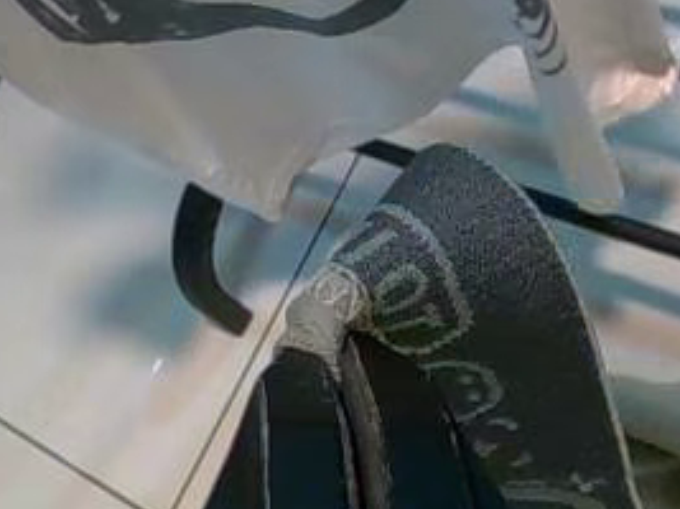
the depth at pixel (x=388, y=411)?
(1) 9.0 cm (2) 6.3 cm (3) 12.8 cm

(1)

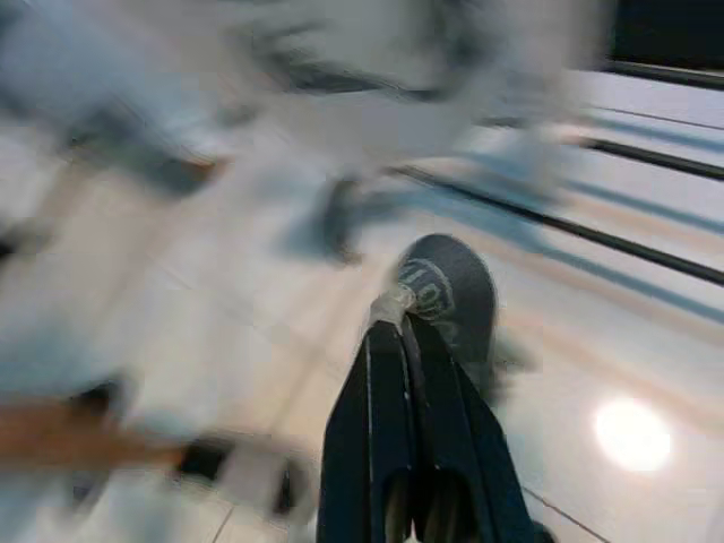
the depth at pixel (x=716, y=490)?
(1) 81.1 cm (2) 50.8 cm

(2)

